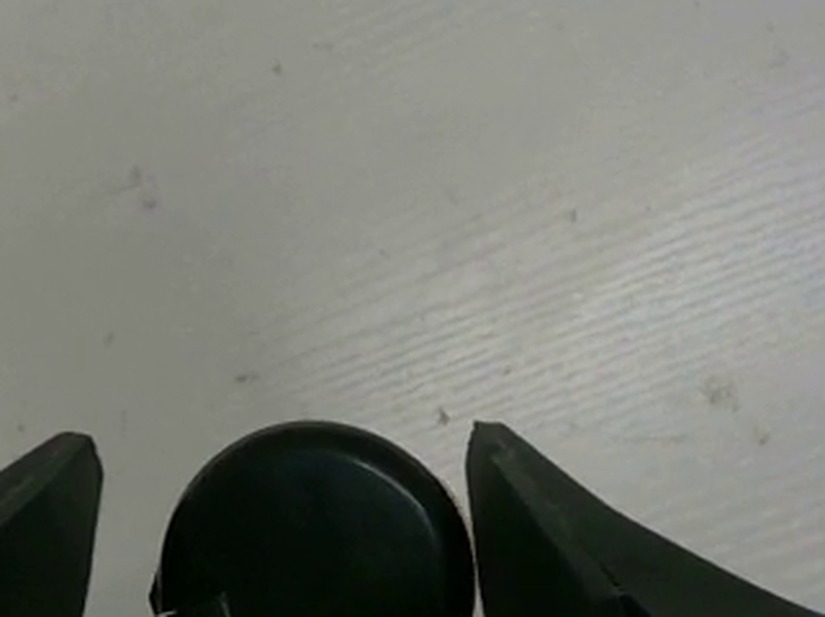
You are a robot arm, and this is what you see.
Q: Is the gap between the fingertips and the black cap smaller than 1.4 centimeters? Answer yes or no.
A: No
